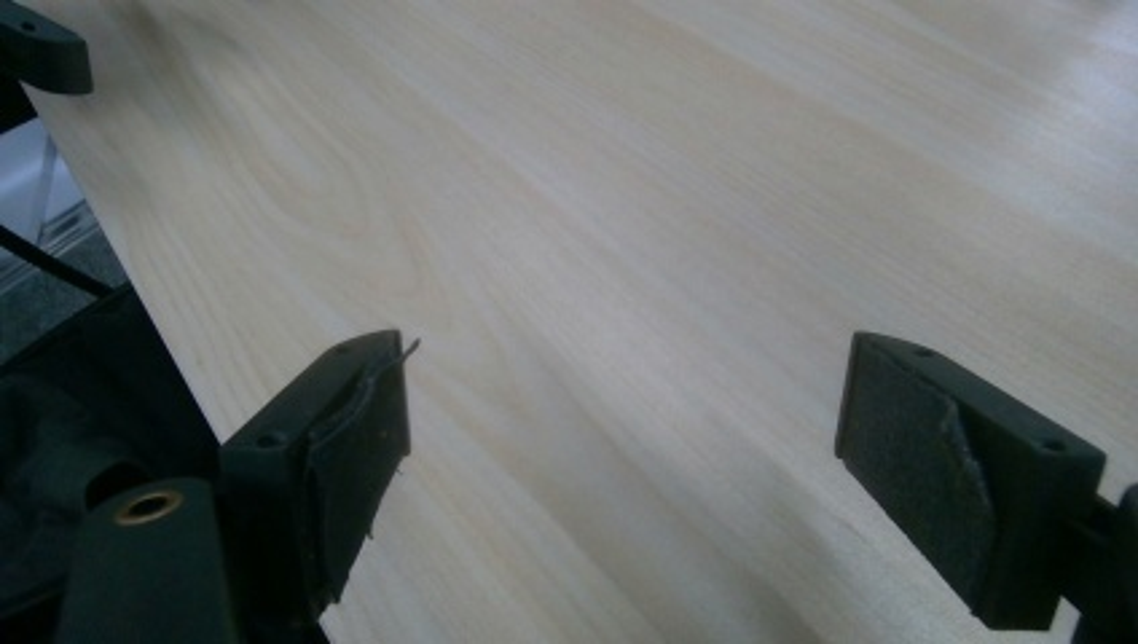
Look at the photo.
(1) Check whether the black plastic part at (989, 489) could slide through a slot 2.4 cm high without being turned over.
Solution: Nope
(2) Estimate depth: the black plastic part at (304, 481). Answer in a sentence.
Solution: It's roughly 7.8 cm from the lens.
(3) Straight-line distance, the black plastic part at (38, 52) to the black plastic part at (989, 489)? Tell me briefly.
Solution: About 24.7 cm.
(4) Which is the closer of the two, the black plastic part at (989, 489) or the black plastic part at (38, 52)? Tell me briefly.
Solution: Looks like the black plastic part at (989, 489).
